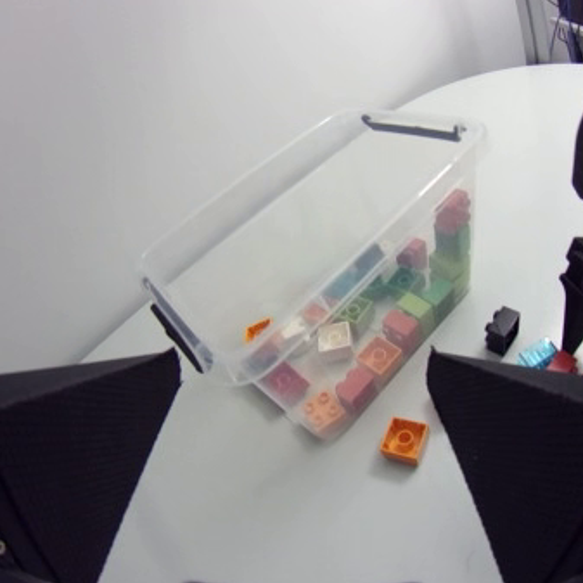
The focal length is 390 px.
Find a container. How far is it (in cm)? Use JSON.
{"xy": [281, 256], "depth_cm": 40.8}
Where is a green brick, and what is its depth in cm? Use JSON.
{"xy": [412, 305], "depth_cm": 31.7}
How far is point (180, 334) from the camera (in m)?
0.243
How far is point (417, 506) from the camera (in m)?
0.253
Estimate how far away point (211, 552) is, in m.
0.271
